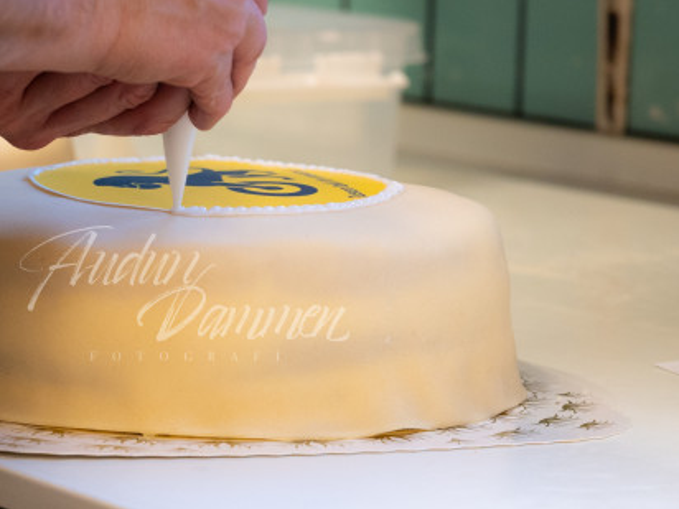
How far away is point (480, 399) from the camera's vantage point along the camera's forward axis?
1024 millimetres

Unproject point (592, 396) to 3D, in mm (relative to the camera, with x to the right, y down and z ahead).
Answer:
(143, 81, 1079)

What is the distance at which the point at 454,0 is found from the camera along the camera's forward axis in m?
1.92

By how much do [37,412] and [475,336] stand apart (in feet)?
0.78

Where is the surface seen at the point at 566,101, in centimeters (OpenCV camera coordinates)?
(22, -15, 184)

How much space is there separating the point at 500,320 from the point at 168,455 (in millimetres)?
212

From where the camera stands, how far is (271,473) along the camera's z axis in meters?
0.92

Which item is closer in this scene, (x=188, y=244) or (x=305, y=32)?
(x=188, y=244)

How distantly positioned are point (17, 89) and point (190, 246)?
0.14m

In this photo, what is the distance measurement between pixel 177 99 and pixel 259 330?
0.12 metres

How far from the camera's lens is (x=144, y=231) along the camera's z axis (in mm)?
985

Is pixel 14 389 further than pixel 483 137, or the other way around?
pixel 483 137

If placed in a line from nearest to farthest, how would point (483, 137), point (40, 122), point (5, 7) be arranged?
1. point (5, 7)
2. point (40, 122)
3. point (483, 137)

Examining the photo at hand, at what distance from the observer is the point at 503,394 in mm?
1041

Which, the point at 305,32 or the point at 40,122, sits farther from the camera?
the point at 305,32

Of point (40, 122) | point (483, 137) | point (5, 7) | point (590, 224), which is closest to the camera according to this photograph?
point (5, 7)

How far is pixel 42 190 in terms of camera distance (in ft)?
3.54

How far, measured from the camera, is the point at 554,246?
151 centimetres

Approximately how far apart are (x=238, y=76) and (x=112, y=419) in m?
0.19

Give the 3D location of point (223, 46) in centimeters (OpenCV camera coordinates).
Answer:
(-6, -10, 91)

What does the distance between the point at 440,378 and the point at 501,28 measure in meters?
0.93

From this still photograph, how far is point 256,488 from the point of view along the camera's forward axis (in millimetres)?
893

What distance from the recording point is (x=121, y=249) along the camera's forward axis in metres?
0.97
